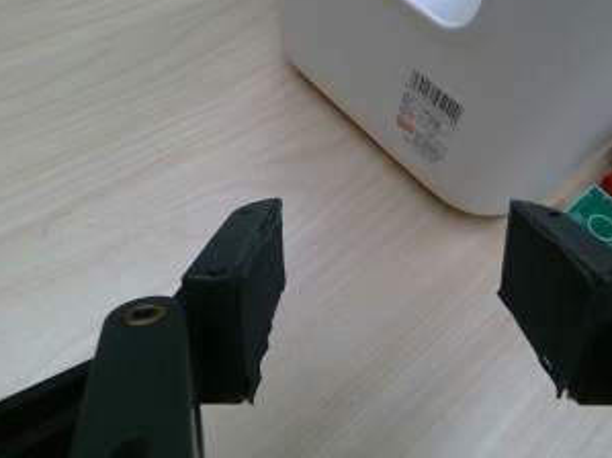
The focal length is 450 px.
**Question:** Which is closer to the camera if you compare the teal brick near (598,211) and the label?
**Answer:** label

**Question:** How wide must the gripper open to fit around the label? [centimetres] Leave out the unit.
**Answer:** 2.6

